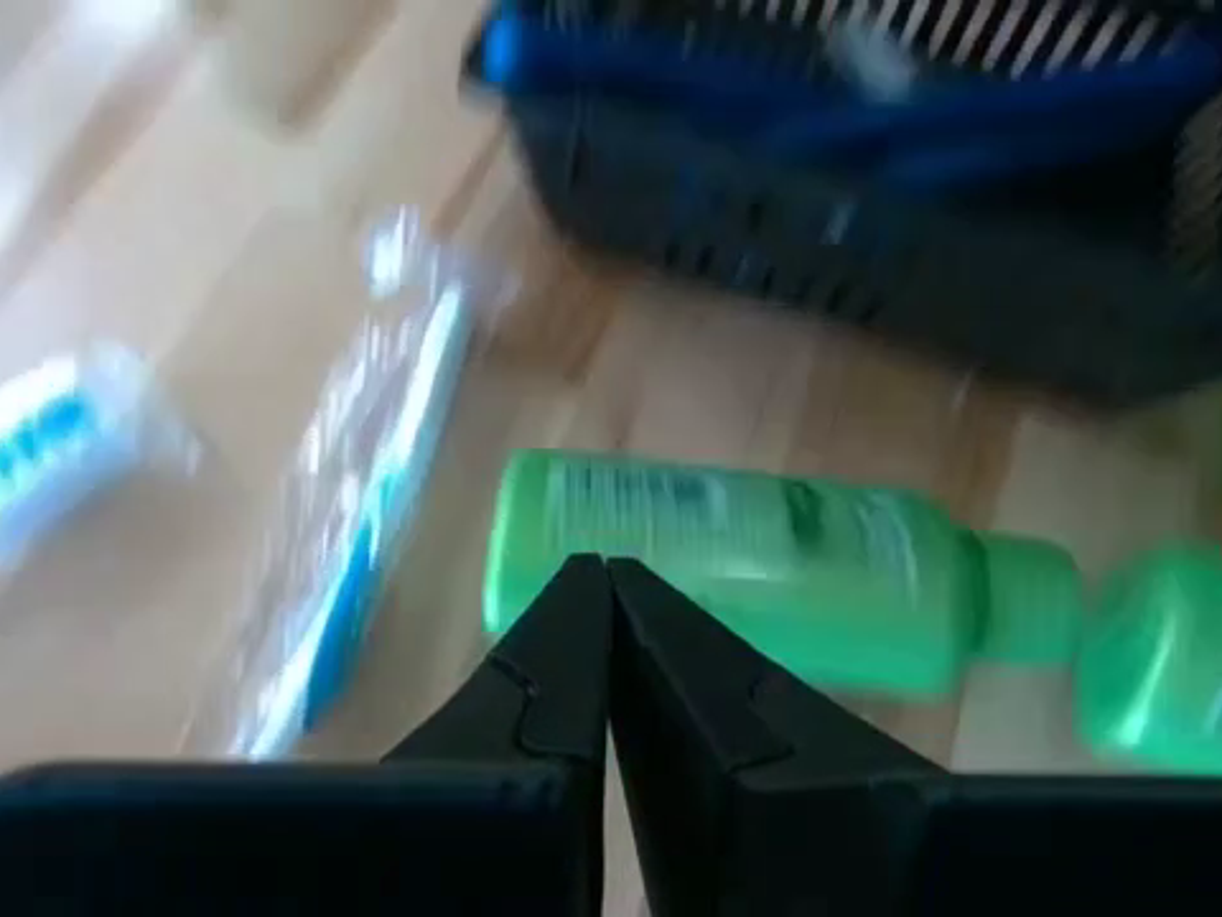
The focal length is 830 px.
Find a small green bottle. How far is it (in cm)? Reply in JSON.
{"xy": [726, 574], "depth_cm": 13.6}
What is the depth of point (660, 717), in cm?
7.6
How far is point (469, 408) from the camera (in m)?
0.18
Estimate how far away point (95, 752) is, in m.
0.15
